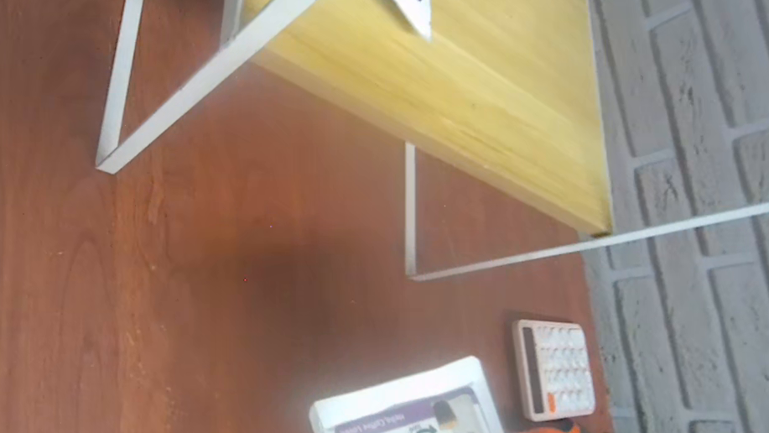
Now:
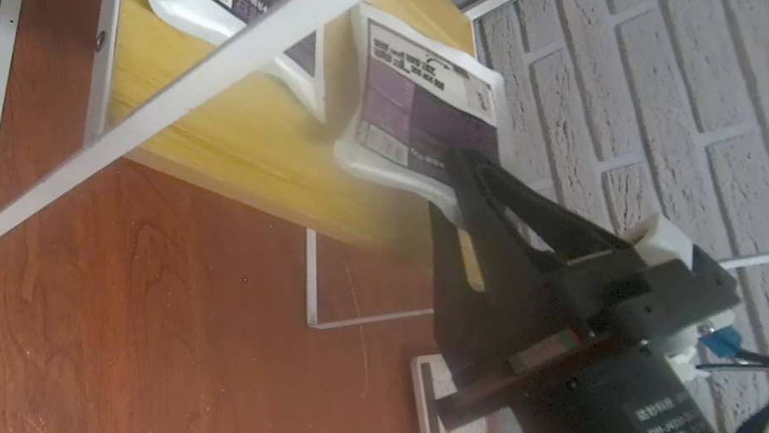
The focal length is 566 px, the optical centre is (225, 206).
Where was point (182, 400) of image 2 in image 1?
[286, 328]
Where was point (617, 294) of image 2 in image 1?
moved
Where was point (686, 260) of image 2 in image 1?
moved
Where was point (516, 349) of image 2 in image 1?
moved
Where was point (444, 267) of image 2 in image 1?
moved
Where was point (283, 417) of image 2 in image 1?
[381, 359]
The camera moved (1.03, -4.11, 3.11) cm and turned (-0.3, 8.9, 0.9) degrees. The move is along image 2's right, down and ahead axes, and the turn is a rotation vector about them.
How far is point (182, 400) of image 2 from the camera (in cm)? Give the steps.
In image 1: (286, 328)
Lens distortion: small, but non-square pixels can throw off triangulation
Depth by eye ≈ 37.6 cm
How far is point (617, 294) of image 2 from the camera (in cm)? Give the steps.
In image 1: it moved, so can't triangulate
Depth by eye ≈ 20.6 cm
